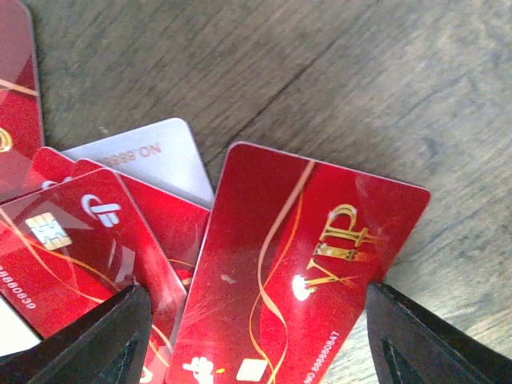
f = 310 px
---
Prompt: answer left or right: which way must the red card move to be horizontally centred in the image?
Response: Right.

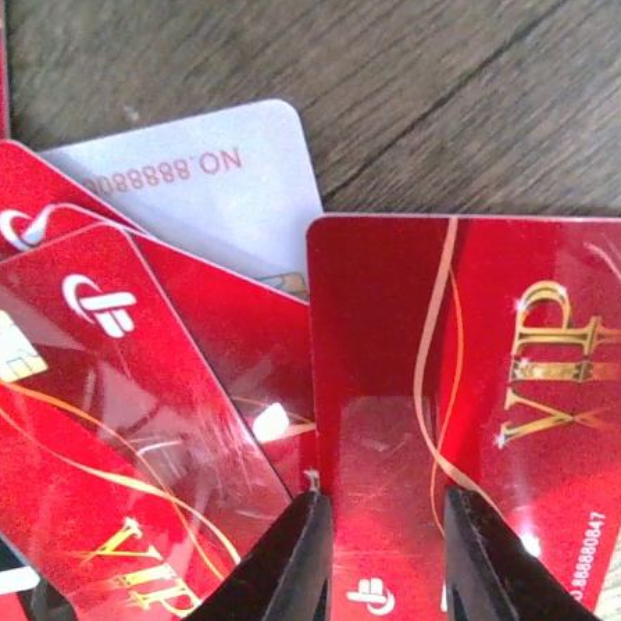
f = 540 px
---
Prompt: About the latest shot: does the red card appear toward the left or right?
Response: Right.

